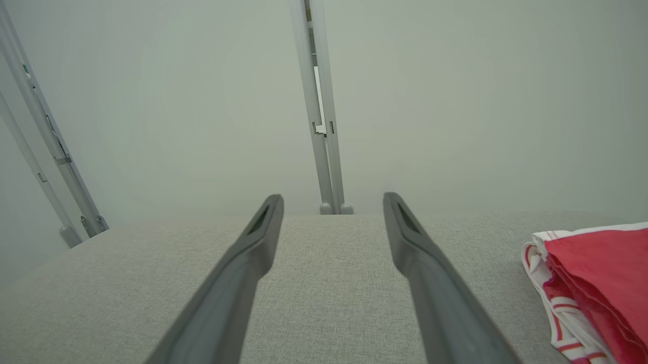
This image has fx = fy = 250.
**Question:** What distance is there between the surface at (500, 252) and the surface at (269, 187)? A rough figure will do. Write numbers in words.
**Answer:** sixty-seven centimetres

**Question:** Report the depth value at the surface at (269, 187). A rough figure will do. Write numbers in words.
**Answer:** eighty-four centimetres

**Question:** what depth is the surface at (500, 252) at
A rough figure will do. Write numbers in words.
**Answer:** thirty-two centimetres

**Question:** Give the 3D distance separating the surface at (134, 346) and the surface at (461, 118). A rough figure will do. Write numbers in words.
**Answer:** seventy-six centimetres

**Question:** For the surface at (461, 118) and the surface at (134, 346), how much farther from the camera is the first? A rough figure will do. Write numbers in words.
**Answer:** thirty-eight centimetres

**Question:** Compute the depth of the surface at (470, 238) in camera coordinates. A rough figure will do. Write numbers in words.
**Answer:** thirty-six centimetres

**Question:** From the camera, how far is the surface at (354, 25)? A rough figure will do. Write numbers in words.
**Answer:** sixty-one centimetres

